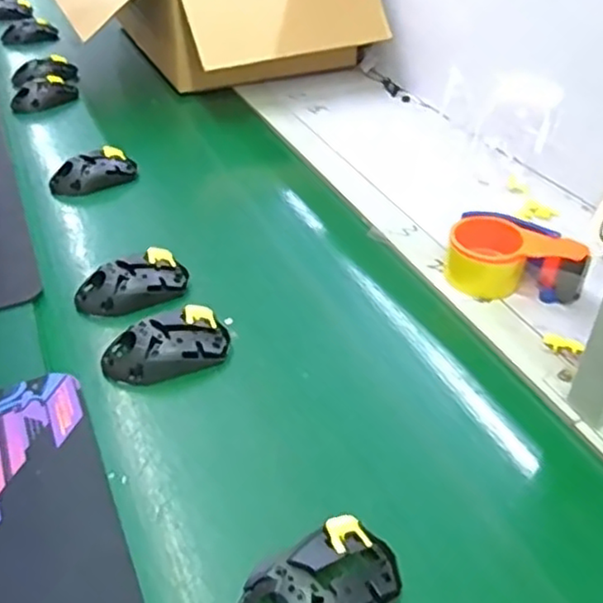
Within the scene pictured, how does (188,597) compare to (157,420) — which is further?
(157,420)

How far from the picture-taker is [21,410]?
55.6 cm

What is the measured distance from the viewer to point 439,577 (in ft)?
1.519

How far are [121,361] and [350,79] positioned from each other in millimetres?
800

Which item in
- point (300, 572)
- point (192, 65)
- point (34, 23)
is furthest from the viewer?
point (34, 23)

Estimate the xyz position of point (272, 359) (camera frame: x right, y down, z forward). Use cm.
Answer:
(-2.8, 5.5, 63.1)

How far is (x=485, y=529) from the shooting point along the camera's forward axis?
19.20 inches

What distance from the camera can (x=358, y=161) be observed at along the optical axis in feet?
3.289

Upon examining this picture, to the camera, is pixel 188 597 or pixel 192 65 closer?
pixel 188 597

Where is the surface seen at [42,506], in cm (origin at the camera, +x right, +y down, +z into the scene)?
(-18.9, 14.9, 48.5)

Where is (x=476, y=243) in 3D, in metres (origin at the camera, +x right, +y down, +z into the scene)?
(0.184, -0.062, 0.696)

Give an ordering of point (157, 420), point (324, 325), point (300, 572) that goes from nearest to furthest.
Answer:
point (300, 572)
point (157, 420)
point (324, 325)

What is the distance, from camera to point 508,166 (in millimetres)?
900

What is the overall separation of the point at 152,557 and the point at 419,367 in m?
0.294

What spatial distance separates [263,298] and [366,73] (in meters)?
0.712

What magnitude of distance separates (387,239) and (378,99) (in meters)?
0.436

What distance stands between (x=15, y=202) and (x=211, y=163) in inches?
12.06

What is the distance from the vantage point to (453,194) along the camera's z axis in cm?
92.0

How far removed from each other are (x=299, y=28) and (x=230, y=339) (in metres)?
0.636

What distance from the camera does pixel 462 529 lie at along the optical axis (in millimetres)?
489

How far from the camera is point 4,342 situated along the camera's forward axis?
2.085 ft

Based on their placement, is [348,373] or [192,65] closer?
[348,373]

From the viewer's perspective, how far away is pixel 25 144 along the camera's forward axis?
97.8 centimetres
